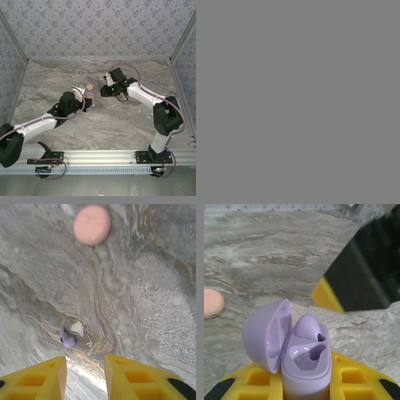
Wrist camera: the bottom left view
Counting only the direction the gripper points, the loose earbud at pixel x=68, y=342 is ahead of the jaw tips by 102 millimetres.
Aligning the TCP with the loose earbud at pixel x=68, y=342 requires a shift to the left.
